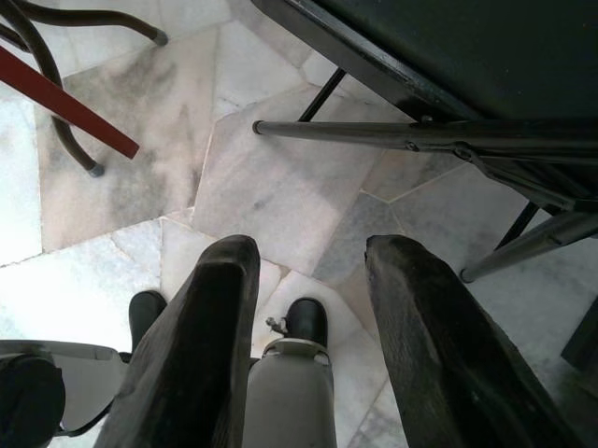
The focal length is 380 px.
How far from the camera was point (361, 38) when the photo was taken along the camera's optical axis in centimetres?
24.2

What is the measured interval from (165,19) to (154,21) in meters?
0.022

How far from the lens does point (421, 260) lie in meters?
0.077

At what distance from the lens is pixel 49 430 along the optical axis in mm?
310

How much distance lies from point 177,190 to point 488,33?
56.2cm

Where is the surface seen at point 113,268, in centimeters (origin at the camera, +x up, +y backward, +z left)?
(-8.5, -67.2, 33.2)

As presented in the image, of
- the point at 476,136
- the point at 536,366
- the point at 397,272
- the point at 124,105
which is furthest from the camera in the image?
the point at 124,105

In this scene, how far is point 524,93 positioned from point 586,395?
1.973 feet

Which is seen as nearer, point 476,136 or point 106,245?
point 476,136

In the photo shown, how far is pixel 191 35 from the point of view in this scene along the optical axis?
704mm

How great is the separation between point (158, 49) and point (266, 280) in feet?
1.576

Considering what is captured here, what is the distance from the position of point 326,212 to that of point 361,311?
17.9 cm

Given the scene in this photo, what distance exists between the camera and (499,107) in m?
0.234

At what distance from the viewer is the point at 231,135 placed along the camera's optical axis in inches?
26.82

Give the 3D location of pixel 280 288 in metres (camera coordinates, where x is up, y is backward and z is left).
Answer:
(-0.118, -0.653, 0.031)

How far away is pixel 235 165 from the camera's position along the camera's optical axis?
67.6cm

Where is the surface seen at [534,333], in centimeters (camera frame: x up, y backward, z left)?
(-18.5, -61.6, -38.8)

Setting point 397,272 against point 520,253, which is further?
point 520,253

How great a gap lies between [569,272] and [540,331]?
110mm

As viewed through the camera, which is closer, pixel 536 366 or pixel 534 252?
pixel 534 252

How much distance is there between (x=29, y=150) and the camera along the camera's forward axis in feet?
2.322

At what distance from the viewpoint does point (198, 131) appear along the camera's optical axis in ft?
2.252

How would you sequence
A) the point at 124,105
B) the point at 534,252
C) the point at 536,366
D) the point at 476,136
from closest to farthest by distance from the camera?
the point at 476,136 → the point at 534,252 → the point at 536,366 → the point at 124,105
